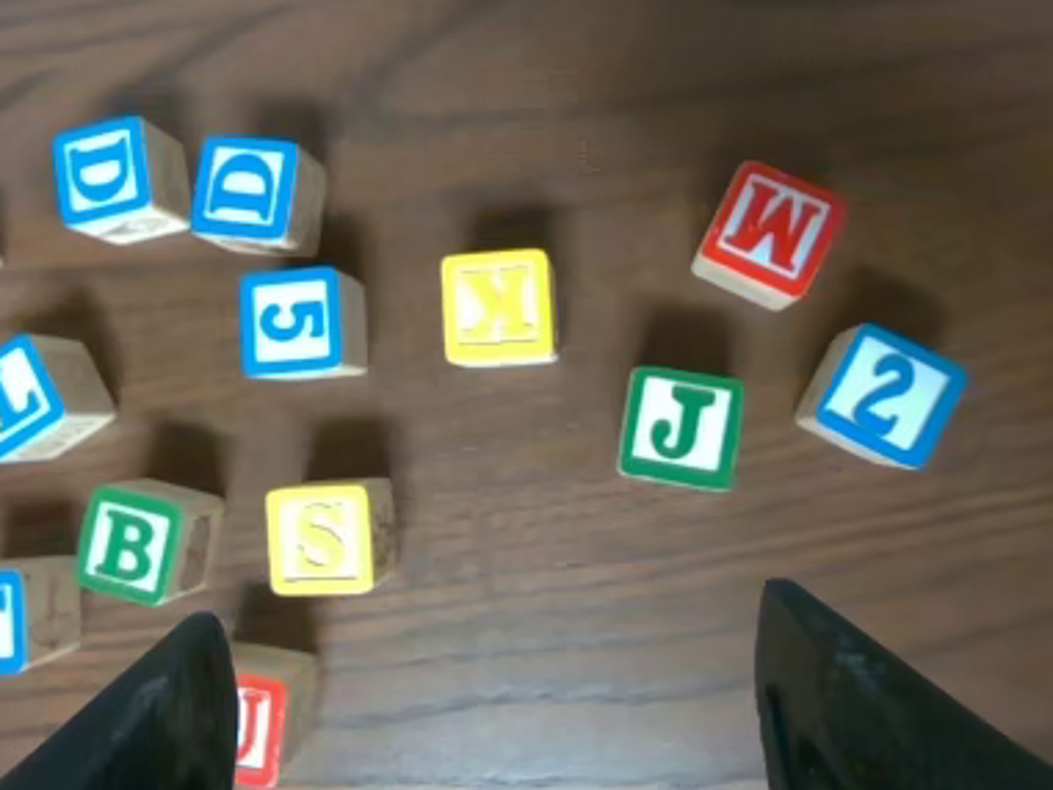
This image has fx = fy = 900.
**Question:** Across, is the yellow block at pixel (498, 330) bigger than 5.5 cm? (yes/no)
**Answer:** No

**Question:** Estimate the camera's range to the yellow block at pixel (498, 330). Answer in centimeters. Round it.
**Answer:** 25 cm

